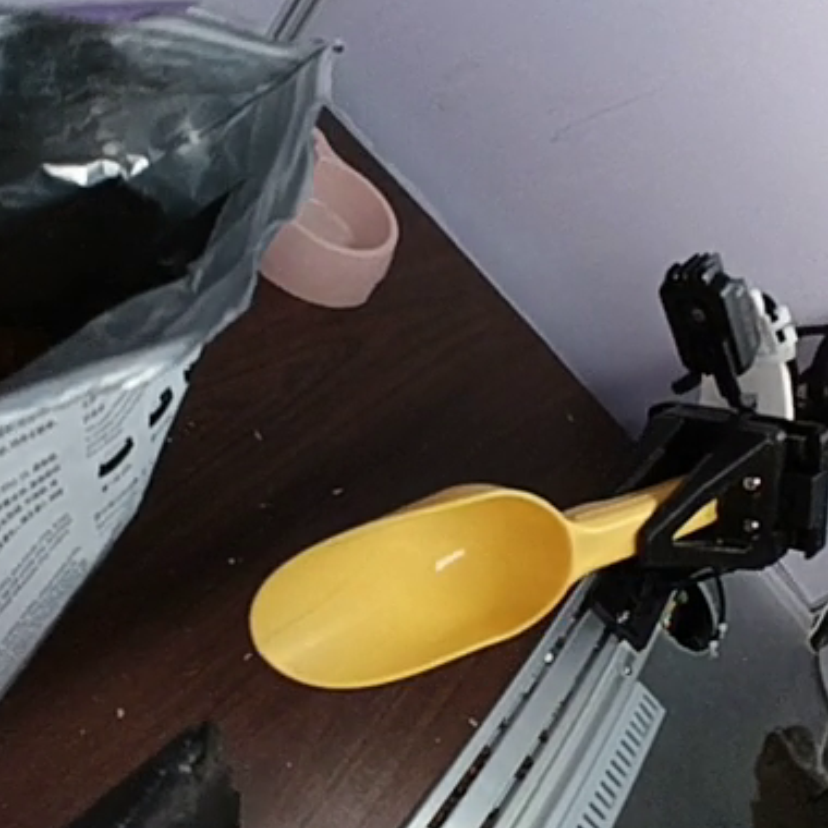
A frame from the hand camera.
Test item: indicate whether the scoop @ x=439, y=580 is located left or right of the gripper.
Left
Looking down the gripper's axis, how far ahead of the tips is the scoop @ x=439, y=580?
Approx. 13.9 cm
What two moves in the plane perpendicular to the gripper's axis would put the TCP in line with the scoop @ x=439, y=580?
2.0 cm left, then 7.6 cm down
